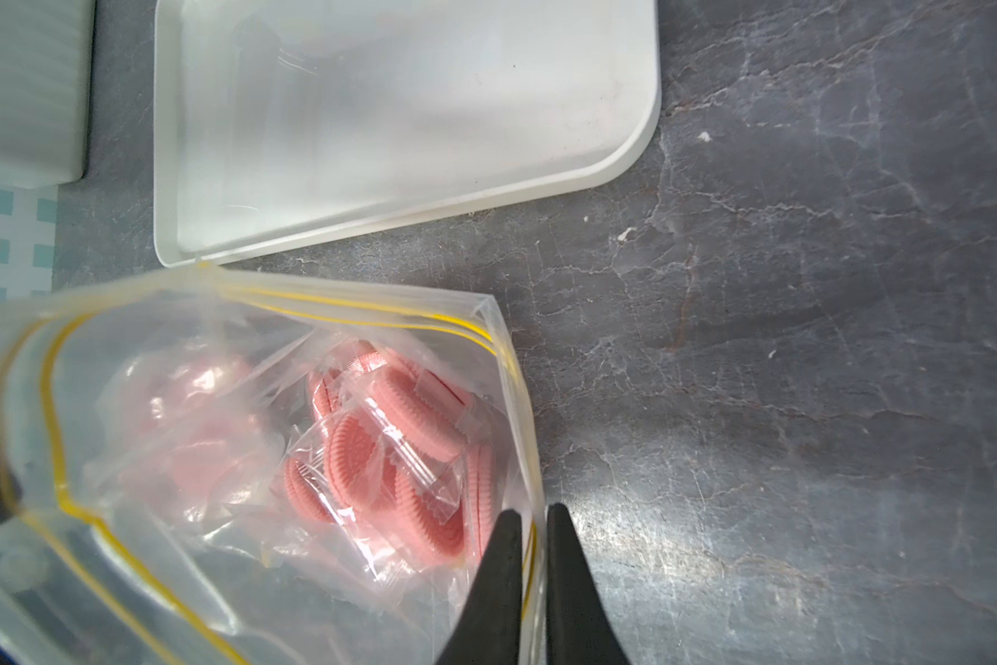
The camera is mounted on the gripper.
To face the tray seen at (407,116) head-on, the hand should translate 72 millimetres left and 91 millimetres up.
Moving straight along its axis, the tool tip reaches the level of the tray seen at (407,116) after 184 millimetres.
